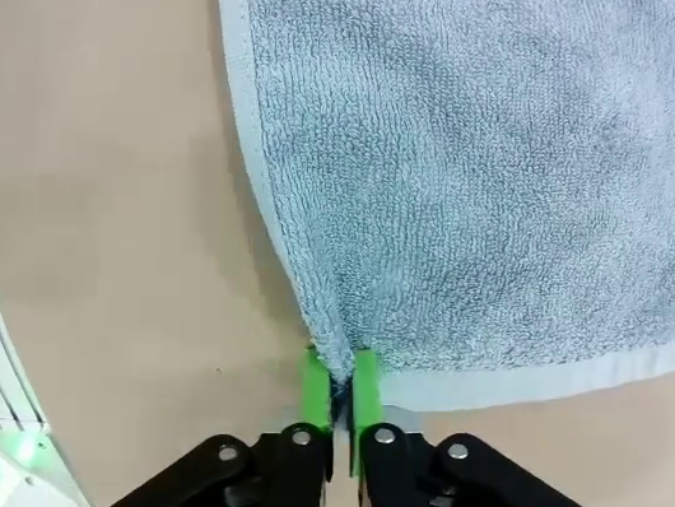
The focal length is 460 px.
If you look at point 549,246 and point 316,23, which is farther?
point 549,246

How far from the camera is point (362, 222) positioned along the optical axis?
5.13 inches

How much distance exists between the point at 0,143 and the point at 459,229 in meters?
0.149

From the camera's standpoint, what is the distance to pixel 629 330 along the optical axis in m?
0.154

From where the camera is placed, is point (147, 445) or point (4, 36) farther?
point (147, 445)

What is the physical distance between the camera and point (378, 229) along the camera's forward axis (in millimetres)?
131

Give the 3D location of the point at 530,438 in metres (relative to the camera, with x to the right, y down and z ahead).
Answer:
(0.084, 0.079, 0.176)

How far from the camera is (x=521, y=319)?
0.147 m

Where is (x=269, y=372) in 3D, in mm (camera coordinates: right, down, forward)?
(-23, 41, 155)

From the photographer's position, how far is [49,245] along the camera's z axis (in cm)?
13.3

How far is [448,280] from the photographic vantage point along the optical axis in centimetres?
13.6

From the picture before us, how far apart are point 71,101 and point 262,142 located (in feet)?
0.199

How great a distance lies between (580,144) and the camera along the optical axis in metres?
0.129

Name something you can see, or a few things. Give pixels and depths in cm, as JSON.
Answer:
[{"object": "towel", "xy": [488, 140], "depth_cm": 12.8}]

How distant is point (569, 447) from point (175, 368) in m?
0.175

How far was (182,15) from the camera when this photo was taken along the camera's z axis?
0.112 m
